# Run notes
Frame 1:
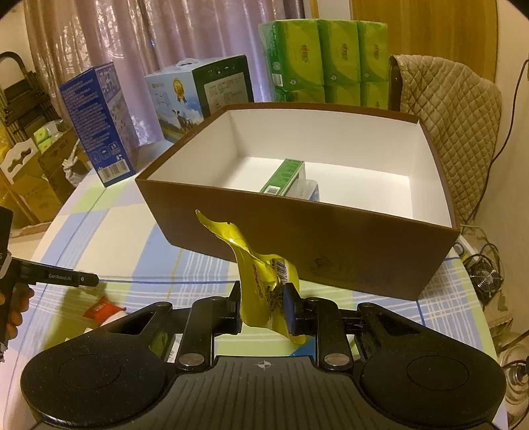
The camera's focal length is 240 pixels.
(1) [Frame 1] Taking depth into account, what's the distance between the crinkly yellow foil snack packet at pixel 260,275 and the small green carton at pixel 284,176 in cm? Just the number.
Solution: 22.3
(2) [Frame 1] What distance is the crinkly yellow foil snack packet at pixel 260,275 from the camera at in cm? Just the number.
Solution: 12.4
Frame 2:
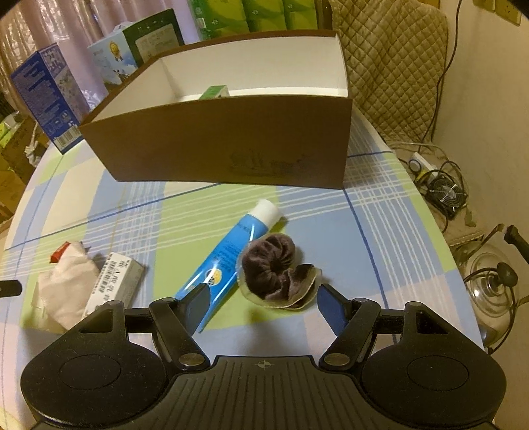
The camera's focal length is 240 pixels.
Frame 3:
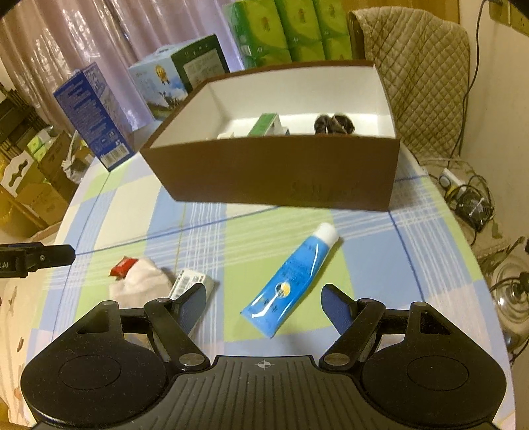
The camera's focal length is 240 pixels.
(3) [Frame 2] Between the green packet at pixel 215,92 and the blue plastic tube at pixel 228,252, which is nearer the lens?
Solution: blue plastic tube
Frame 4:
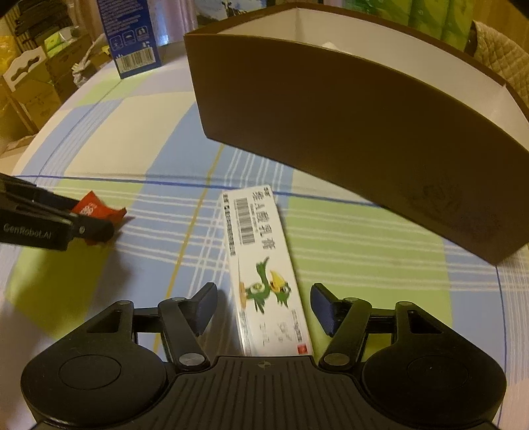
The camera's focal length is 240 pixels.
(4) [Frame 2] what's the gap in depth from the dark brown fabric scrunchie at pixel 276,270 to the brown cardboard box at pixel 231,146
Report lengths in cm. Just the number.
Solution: 5.0
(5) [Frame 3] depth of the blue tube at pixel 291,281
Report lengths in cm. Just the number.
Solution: 26.4
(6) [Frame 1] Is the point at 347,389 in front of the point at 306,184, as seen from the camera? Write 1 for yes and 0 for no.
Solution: 1
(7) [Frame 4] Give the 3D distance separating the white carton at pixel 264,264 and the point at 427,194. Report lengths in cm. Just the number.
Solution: 13.8
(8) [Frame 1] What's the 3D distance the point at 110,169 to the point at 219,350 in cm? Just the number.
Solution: 48.1
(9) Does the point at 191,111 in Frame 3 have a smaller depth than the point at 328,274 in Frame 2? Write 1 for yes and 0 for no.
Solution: 0
